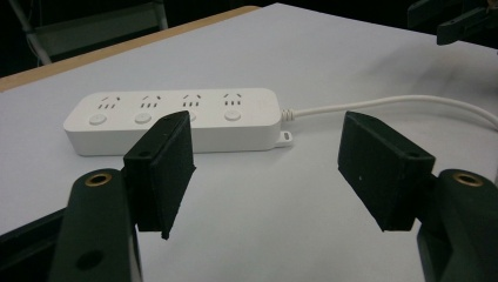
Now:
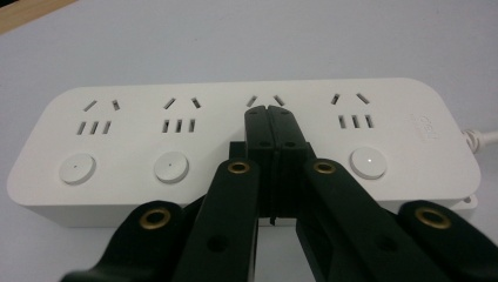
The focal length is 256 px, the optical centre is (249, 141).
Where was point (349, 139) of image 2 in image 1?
[227, 108]
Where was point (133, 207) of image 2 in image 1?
[123, 132]
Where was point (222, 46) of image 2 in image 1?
[180, 83]
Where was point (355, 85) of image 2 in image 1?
[237, 90]
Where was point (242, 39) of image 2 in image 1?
[192, 80]
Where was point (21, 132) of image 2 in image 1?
[58, 121]
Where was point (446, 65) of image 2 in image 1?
[301, 90]
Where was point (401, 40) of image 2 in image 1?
[281, 80]
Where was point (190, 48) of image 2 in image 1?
[162, 84]
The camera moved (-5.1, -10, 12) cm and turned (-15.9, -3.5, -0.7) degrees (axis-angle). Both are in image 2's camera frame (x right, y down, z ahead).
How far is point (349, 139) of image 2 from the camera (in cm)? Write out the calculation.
Match in image 1: (227, 108)
Lens distortion: small
With the camera's turn undone = (227, 108) rotated by (15.9, 3.5, 0.7) degrees = (243, 31)
Shift in y = 31 − 139 = -108 px
Pixels from centre = 31 − 141 = -110 px
Depth = (focal length × move down − pixels from centre × move ahead) ÷ shift = (256 × (-10) − (-110) × 12) ÷ (-108) = (-2560 − (-1320)) ÷ (-108) = -1240 ÷ (-108) = 11.5 cm
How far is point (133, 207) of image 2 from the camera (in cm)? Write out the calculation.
Match in image 1: (123, 132)
Lens distortion: small
With the camera's turn undone = (123, 132) rotated by (15.9, 3.5, 0.7) degrees = (137, 58)
Shift in y = 58 − 207 = -149 px
Pixels from centre = 58 − 141 = -83 px
Depth = (focal length × move down − pixels from centre × move ahead) ÷ shift = (256 × (-10) − (-83) × 12) ÷ (-149) = (-2560 − (-996)) ÷ (-149) = -1564 ÷ (-149) = 10.5 cm
